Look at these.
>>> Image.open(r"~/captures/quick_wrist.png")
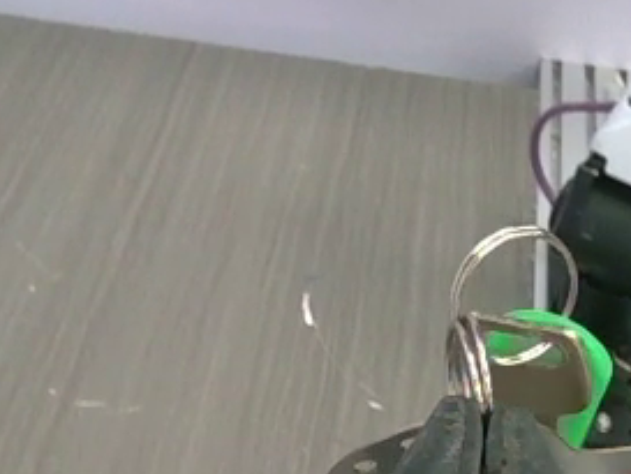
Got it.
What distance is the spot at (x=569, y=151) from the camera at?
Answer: 79.6 centimetres
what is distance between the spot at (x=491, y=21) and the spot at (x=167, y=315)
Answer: 39.1 centimetres
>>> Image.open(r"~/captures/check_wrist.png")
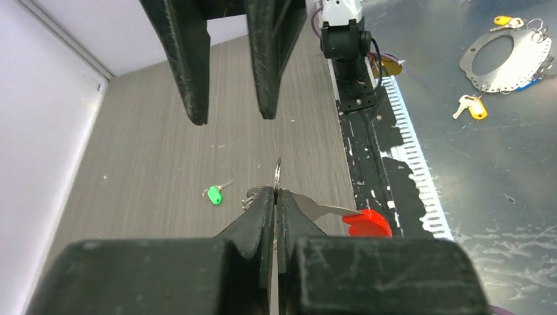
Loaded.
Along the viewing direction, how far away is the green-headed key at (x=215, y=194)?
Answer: 57.6 centimetres
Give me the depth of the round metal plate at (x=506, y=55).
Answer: 53.0 centimetres
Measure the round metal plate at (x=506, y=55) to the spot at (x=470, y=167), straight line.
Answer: 25.3 centimetres
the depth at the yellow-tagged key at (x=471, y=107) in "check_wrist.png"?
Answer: 50.0 centimetres
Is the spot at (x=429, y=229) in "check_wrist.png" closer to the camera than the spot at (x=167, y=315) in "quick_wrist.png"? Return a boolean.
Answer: true
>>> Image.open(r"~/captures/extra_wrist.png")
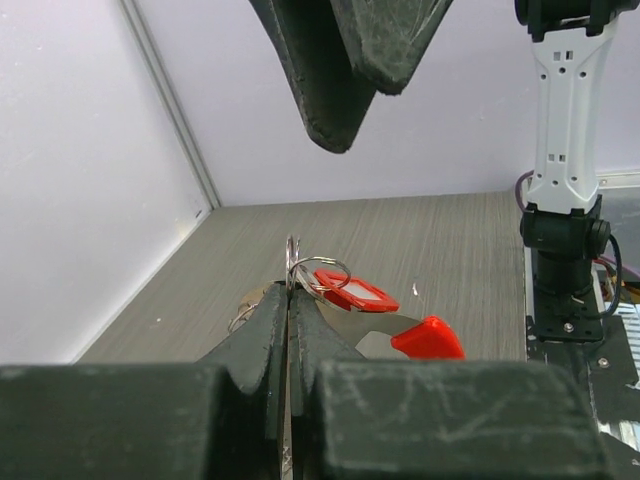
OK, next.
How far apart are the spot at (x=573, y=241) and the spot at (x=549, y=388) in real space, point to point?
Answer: 54.9 centimetres
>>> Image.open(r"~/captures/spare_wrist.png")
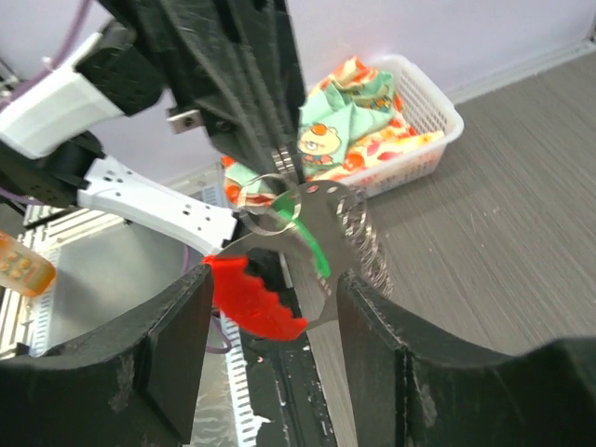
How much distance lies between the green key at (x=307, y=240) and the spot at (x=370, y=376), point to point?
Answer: 8.1 centimetres
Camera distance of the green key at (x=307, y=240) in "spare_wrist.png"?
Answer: 16.8 centimetres
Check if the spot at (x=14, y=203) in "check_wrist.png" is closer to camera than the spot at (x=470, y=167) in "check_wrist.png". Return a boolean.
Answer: false
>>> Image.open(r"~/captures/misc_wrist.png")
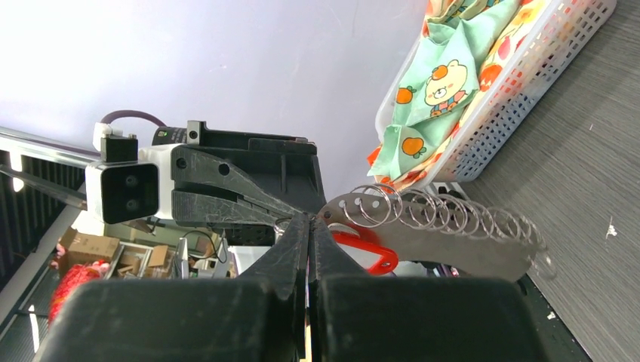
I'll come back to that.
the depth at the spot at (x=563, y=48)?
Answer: 38.2 centimetres
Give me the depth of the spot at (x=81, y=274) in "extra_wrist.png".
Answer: 78.3 centimetres
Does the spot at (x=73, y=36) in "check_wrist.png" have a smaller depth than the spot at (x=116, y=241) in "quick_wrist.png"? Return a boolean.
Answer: false
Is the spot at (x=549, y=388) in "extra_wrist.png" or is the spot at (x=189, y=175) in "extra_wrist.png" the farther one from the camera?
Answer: the spot at (x=189, y=175) in "extra_wrist.png"
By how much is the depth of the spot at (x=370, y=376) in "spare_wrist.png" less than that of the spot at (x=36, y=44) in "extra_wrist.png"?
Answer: 61.8 centimetres
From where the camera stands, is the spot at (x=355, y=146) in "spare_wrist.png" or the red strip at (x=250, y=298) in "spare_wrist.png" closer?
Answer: the red strip at (x=250, y=298) in "spare_wrist.png"
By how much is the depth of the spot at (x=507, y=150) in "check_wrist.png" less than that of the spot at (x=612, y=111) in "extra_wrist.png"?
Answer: 28.5 centimetres
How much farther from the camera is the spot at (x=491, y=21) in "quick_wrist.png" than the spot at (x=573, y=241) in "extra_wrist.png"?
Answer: 35.5 centimetres
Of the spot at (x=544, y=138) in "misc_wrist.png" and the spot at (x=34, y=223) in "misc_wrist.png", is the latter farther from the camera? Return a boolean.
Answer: true
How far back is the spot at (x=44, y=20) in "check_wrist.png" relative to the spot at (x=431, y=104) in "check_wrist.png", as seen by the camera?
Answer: 24.1 centimetres
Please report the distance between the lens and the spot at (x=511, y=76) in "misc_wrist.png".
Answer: 38.1 centimetres
